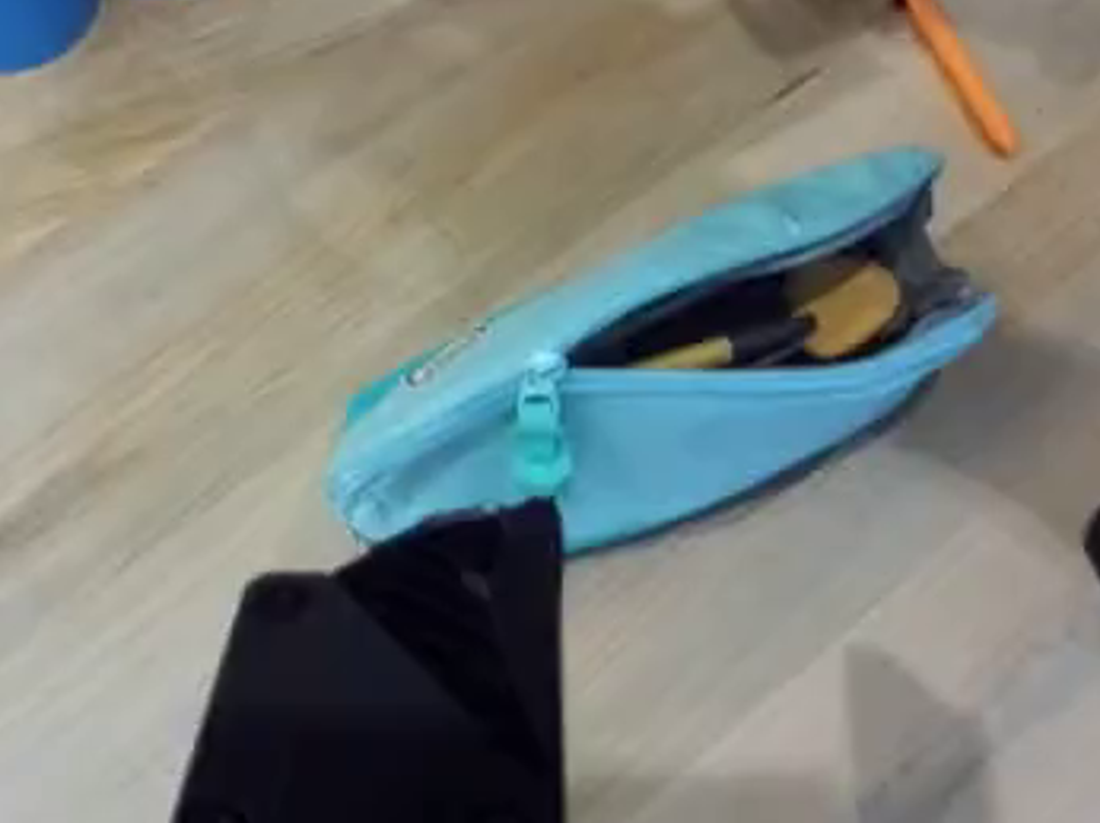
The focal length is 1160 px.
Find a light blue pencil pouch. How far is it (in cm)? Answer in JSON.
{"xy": [500, 427], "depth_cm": 35.6}
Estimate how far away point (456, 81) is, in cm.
49.3
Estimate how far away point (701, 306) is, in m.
0.390
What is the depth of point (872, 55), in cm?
49.6
